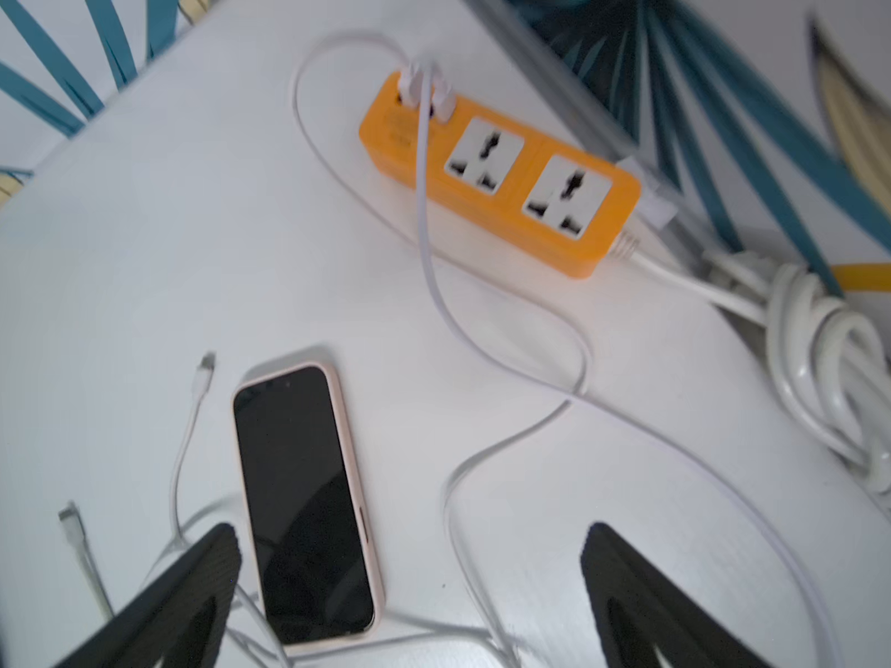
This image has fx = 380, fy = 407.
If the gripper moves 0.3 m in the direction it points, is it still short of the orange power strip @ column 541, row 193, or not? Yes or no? no
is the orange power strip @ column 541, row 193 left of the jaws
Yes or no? no
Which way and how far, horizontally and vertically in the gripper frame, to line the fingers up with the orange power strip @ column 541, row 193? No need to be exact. right: 0.07 m and up: 0.06 m
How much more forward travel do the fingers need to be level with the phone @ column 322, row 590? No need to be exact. approximately 0.07 m
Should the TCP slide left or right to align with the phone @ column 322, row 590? left
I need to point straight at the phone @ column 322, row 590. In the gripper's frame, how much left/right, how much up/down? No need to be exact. left: 0.05 m and down: 0.14 m
